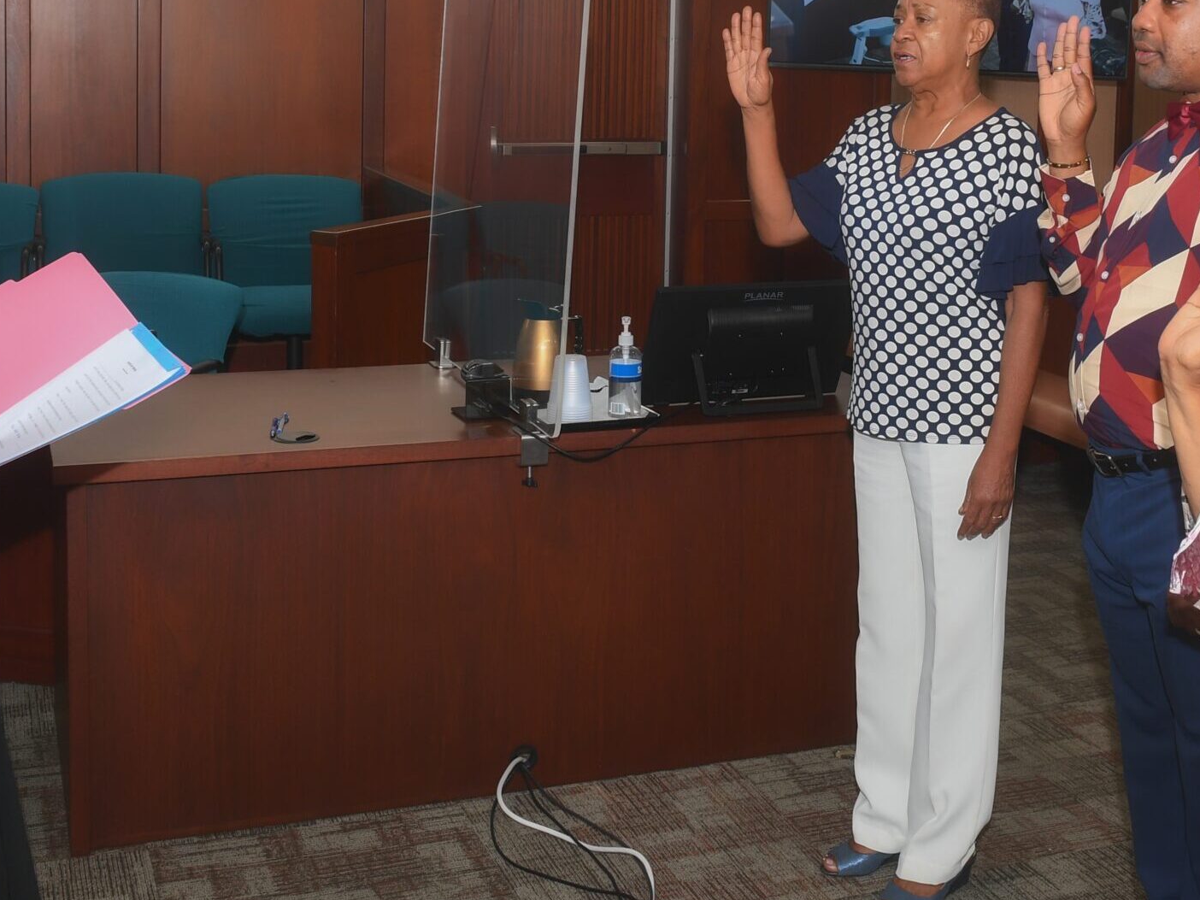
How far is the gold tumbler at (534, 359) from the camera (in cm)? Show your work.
Edges: (546, 319), (530, 392)
True size ~ 15.6 cm
Apparent size = sqrt((546 - 530)**2 + (392 - 319)**2) = 75 px
Focal length ~ 1700 px
Distance from the camera = focal length * true size / apparent size = 1700 * 15.6 / 75 = 353.6 cm
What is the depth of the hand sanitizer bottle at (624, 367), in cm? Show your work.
Edges: (627, 316), (626, 417)
True size ~ 22.0 cm
Apparent size = sqrt((627 - 626)**2 + (417 - 316)**2) = 101 px
Distance from the camera = focal length * true size / apparent size = 1700 * 22.0 / 101 = 370.3 cm
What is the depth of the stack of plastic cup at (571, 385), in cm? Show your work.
Edges: (568, 353), (568, 423)
True size ~ 14.5 cm
Apparent size = 423 - 353 = 70 px
Distance from the camera = focal length * true size / apparent size = 1700 * 14.5 / 70 = 352.1 cm
